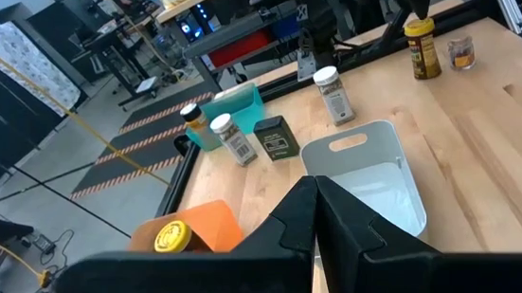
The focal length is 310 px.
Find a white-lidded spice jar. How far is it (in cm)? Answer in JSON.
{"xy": [327, 81], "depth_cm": 54.5}
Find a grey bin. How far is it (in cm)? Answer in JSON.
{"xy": [368, 167], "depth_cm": 48.6}
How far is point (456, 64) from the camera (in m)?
0.568
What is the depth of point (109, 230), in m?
2.262
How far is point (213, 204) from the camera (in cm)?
48.0
